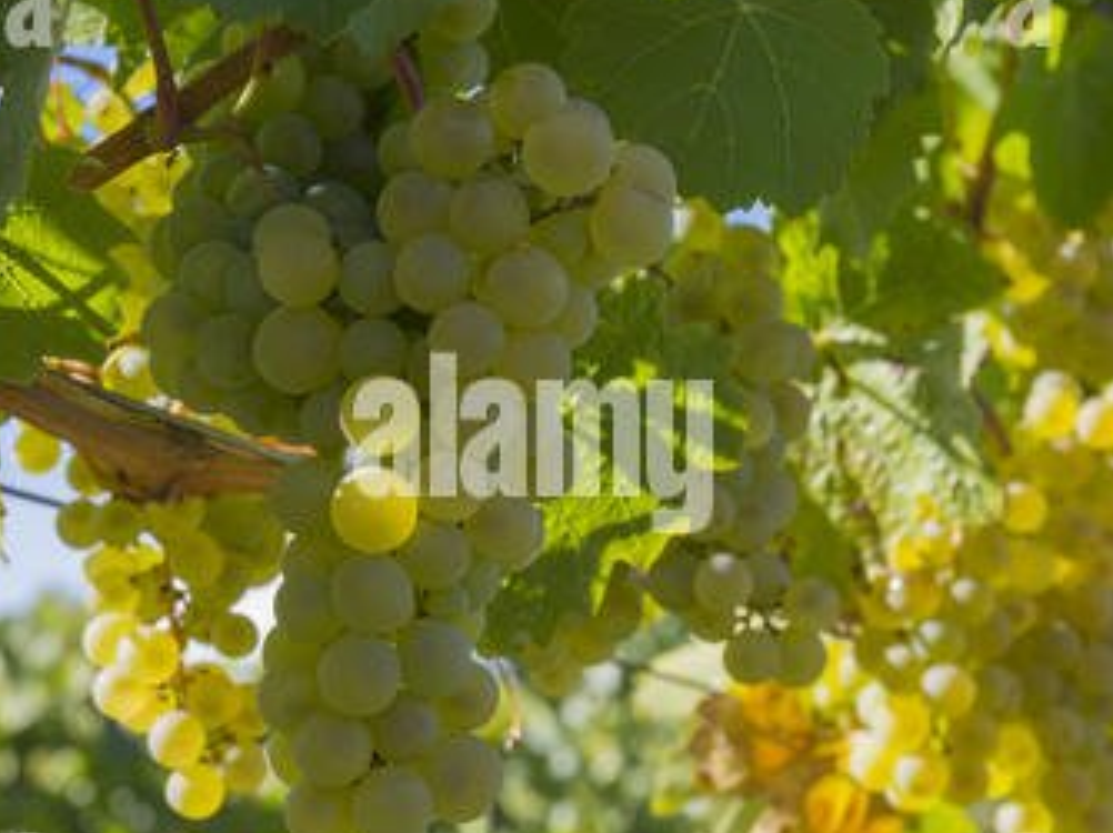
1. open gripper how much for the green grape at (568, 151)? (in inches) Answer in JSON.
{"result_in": 0.6}
